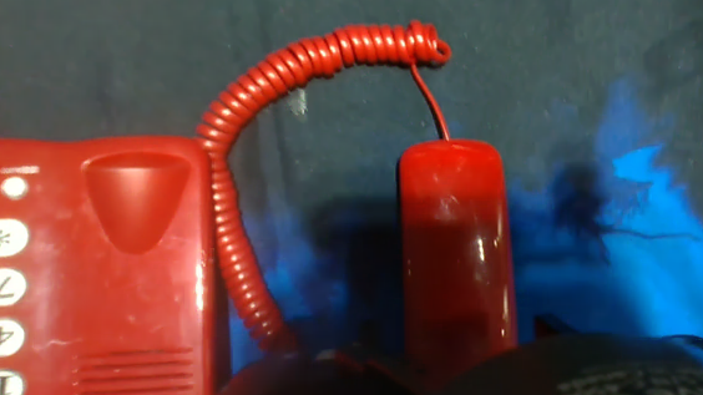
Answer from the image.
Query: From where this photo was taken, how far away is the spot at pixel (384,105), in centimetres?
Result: 26.0
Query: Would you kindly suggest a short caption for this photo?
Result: Red corded phone, off the hook
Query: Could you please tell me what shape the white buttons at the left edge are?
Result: Round
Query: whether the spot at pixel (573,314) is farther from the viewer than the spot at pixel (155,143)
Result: Yes.
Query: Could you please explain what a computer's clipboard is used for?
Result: It temporarily holds text, images or files that you copy or cut so you can paste them elsewhere.
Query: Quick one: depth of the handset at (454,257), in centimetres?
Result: 23.6
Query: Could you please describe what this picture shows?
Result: A red corded telephone with white buttons lies on a dark surface with bright blue patches, its receiver off the base and joined to it by a coiled red cord.
